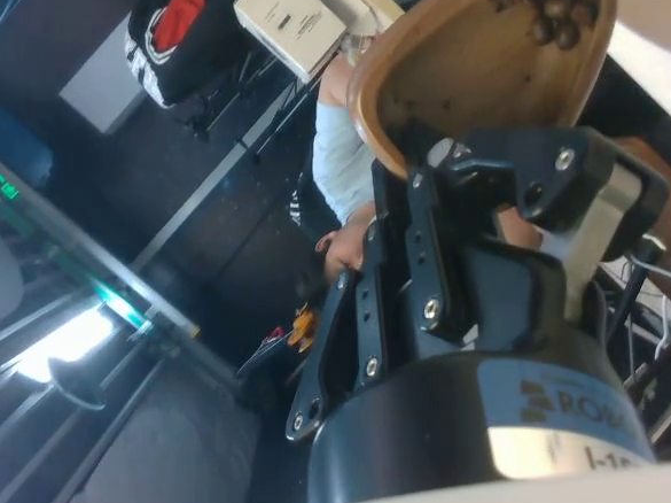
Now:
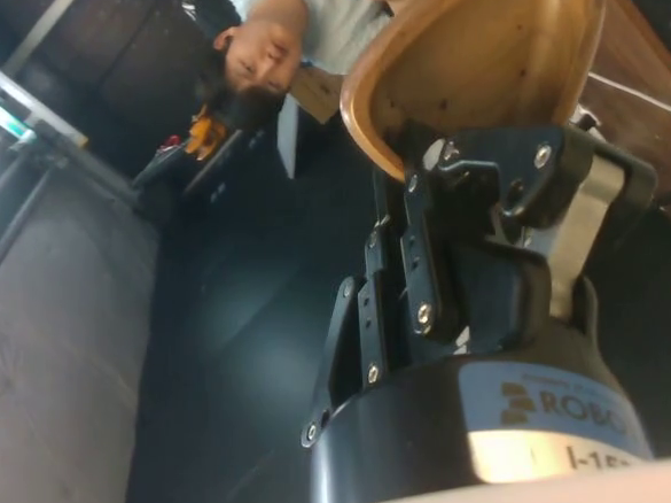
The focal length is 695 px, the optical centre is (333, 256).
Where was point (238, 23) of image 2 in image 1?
[338, 228]
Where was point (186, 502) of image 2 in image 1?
out of view
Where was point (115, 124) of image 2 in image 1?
[225, 316]
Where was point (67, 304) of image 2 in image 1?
[164, 495]
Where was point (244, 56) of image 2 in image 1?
[342, 255]
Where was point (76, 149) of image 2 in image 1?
[188, 340]
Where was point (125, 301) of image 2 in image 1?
[221, 494]
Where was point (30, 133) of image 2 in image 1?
[148, 324]
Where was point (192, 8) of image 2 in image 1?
[297, 215]
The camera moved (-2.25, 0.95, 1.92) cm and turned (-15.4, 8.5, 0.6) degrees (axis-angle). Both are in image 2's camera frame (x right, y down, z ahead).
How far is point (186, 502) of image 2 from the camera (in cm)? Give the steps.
Match in image 1: out of view, so can't triangulate
Depth ≈ 216.3 cm
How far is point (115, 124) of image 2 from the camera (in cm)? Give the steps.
Match in image 1: (225, 316)
Lens distortion: small
With the camera's turn undone = (225, 316) rotated by (15.4, -8.5, -0.6) degrees = (113, 128)
Parallax in y = 128 − 124 = 4 px, too small to triangulate
Depth ≈ 372.2 cm
